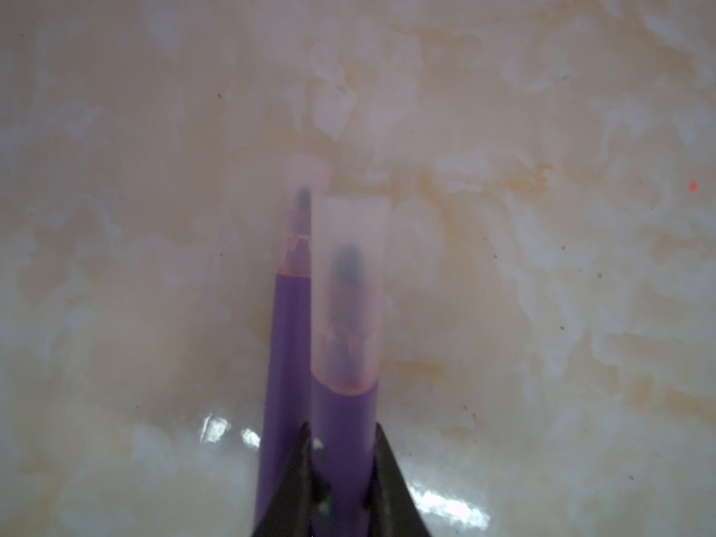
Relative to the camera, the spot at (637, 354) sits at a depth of 11.6 centimeters.
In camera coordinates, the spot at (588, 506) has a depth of 11.6 centimeters.
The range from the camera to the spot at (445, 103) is 10.8 centimeters.
